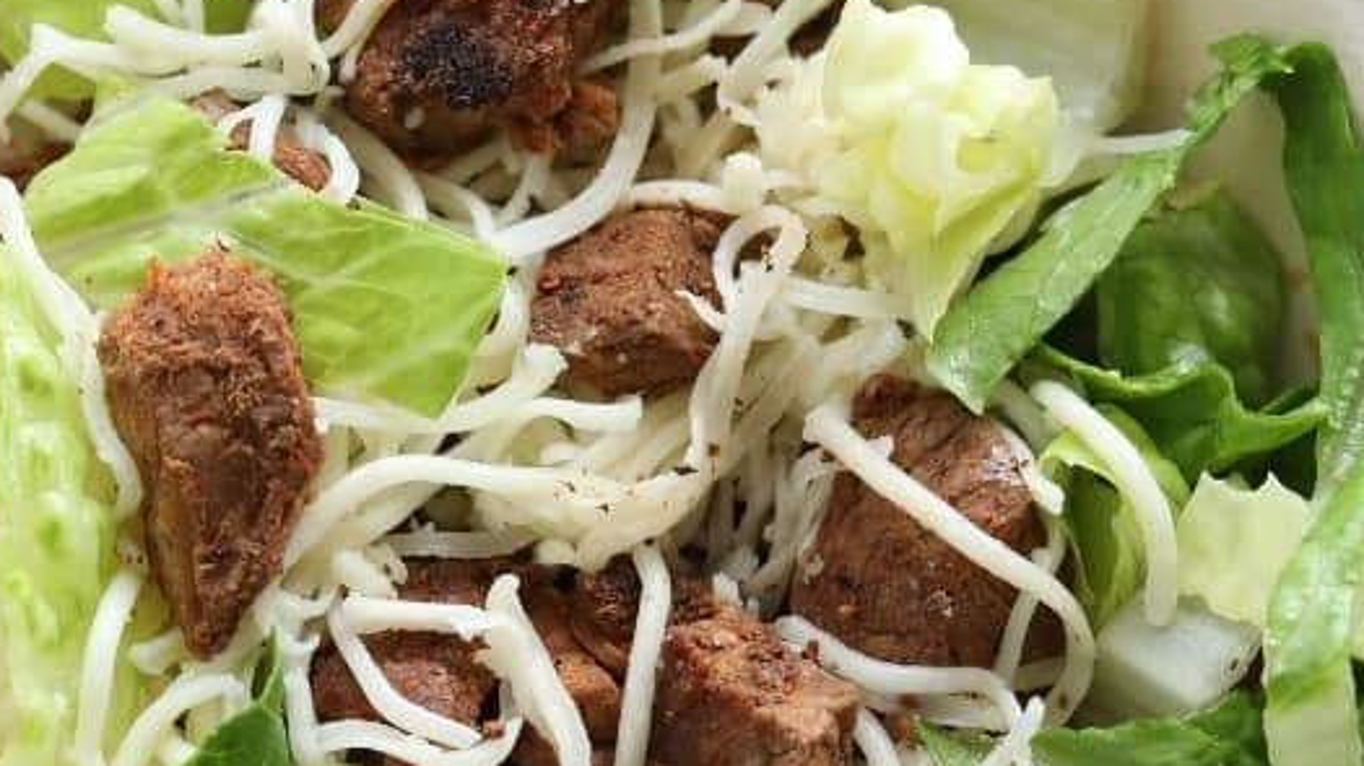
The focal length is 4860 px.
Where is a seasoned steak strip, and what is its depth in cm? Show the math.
Location: (214, 432)
Edge pixels: (201, 253), (224, 642)
Apparent span = sqrt((224 - 201)^2 + (642 - 253)^2) = 390 px
Real span ≈ 2.9 cm
Depth = focal length * real span / apparent span = 4860 * 2.9 / 390 = 36.1 cm
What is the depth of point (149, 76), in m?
0.377
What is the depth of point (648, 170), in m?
0.383
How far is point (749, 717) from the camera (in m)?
0.362
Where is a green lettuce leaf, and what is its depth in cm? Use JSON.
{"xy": [1331, 572], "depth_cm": 36.0}
